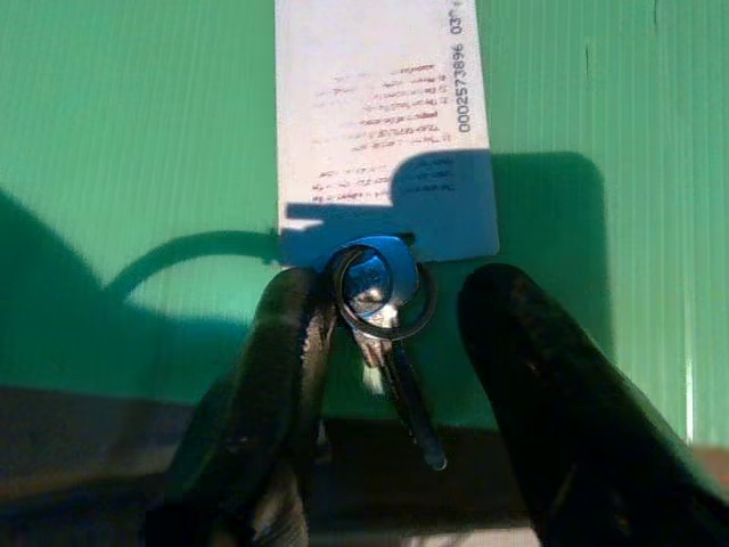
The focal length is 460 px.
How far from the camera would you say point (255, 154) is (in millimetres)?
118

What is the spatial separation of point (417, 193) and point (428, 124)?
18mm

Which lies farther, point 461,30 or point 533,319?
point 461,30

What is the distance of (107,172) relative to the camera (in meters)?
0.126

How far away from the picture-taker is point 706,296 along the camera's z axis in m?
0.101

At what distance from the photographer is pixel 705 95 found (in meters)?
0.107

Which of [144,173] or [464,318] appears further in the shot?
[144,173]

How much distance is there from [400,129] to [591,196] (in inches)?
1.89

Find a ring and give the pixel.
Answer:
[381,292]

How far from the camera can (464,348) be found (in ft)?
0.337

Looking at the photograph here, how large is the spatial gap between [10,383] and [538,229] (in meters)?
0.141

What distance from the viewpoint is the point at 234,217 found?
11.7 cm

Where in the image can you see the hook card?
[381,125]

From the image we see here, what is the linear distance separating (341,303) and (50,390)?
8.0 centimetres

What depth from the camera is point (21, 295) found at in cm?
12.5

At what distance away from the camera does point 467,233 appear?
107 mm

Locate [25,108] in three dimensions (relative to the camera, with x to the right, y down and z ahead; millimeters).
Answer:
(-99, -46, 134)

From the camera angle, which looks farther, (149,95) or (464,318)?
(149,95)

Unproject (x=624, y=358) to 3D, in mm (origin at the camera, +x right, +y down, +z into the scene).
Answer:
(57, 20, 100)
